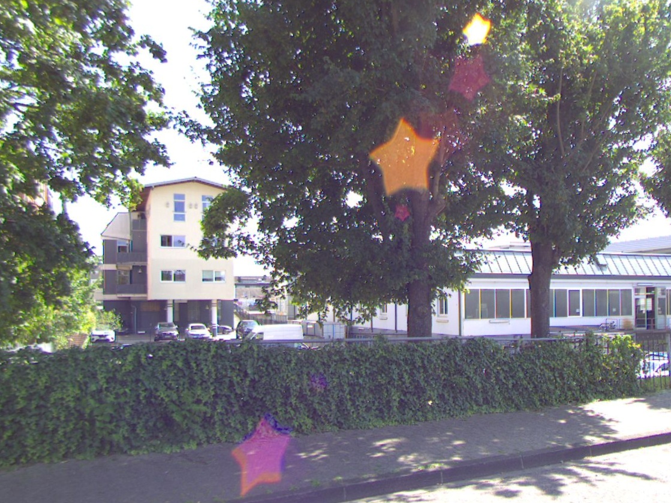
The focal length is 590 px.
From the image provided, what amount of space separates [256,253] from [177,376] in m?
4.43

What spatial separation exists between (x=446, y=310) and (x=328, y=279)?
1274 inches

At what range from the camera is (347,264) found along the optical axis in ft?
30.6

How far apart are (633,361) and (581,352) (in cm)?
133

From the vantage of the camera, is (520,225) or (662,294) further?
(662,294)

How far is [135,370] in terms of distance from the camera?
6.02 meters

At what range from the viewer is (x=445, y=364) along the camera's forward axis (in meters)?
7.88

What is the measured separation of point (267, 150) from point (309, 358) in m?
3.60

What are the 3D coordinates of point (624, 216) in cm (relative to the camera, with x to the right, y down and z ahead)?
(543, -62, 1093)

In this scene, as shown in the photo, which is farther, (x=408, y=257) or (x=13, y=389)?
(x=408, y=257)

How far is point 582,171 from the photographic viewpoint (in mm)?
10293

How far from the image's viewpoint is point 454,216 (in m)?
10.1

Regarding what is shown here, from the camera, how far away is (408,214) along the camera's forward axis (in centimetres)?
840

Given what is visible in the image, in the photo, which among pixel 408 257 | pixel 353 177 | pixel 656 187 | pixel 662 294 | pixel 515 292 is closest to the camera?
pixel 408 257

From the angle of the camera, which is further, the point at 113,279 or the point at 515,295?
the point at 113,279

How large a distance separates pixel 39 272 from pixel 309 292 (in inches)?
179

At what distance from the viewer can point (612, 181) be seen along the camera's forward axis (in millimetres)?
11182

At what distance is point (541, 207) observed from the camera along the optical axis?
9861 mm

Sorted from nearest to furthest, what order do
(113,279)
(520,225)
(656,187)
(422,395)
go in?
(422,395)
(520,225)
(656,187)
(113,279)

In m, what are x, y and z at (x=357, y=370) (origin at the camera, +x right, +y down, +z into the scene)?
(0.28, 1.41, 7.23)

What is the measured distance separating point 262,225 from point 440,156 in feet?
11.5

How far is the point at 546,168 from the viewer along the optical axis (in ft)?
31.2

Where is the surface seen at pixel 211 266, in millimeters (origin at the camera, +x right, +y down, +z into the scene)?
(-12554, 1537, 60676)
